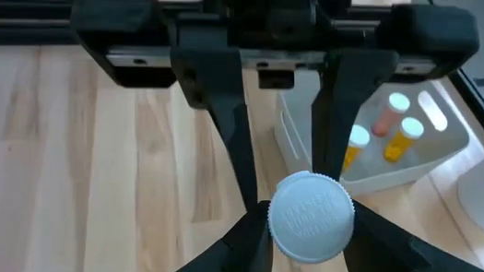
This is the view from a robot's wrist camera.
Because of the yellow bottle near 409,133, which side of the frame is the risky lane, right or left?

Right

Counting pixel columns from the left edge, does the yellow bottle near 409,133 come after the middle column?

Yes

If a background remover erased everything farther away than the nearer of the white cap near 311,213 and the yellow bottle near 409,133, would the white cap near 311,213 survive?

Yes

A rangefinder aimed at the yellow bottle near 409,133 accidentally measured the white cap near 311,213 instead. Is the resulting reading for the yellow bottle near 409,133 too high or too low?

Too low

